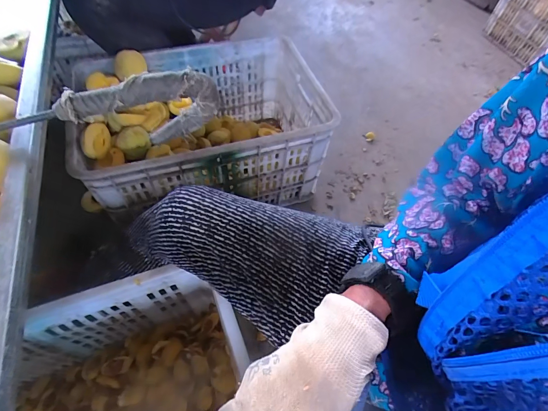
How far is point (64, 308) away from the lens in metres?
0.42

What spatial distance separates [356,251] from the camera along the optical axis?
1.273 ft

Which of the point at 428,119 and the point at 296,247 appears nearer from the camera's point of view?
the point at 296,247

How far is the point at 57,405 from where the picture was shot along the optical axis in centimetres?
55.6

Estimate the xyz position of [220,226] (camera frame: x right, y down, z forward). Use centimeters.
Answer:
(-6.4, 2.5, 37.2)

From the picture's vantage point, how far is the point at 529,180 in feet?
0.71

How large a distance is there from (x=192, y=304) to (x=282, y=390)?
0.41 metres

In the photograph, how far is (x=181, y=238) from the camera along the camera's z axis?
14.88 inches

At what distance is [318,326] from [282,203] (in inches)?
24.37

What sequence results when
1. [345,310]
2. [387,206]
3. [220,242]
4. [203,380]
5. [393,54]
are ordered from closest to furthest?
[345,310] → [220,242] → [203,380] → [387,206] → [393,54]

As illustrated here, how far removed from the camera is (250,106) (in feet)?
3.24

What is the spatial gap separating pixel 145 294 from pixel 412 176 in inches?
31.16

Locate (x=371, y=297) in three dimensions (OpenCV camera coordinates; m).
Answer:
(0.072, 0.068, 0.229)

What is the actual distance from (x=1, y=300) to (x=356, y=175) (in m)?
0.84

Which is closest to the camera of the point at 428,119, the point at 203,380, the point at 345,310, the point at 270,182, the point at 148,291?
the point at 345,310

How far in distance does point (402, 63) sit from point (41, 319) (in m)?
1.46

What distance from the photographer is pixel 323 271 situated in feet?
1.23

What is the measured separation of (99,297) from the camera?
16.72 inches

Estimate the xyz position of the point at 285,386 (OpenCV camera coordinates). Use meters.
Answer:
(0.007, 0.118, 0.202)

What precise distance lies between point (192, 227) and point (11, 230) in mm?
166

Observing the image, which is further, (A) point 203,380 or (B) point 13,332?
(A) point 203,380

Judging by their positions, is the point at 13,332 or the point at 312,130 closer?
the point at 13,332

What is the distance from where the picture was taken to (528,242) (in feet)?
0.47
